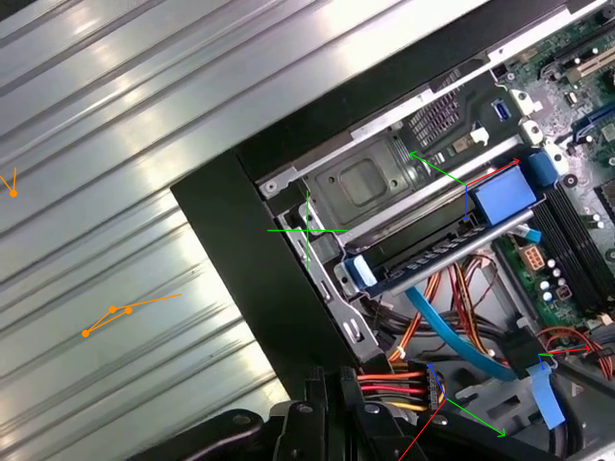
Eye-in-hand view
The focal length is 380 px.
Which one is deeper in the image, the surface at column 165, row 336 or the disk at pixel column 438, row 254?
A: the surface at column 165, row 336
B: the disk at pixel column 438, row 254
A

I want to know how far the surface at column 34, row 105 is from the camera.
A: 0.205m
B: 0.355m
B

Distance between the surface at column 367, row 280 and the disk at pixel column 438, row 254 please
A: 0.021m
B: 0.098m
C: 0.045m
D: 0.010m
C

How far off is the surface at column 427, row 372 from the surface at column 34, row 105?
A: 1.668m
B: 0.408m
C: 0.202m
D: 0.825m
B

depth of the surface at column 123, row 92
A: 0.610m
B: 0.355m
B

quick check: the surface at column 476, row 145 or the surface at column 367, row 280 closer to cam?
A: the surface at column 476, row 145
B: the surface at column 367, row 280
B

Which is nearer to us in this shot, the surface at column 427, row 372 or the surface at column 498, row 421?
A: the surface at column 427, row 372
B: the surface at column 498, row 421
A

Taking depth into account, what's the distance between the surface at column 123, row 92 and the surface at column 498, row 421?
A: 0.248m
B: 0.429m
B

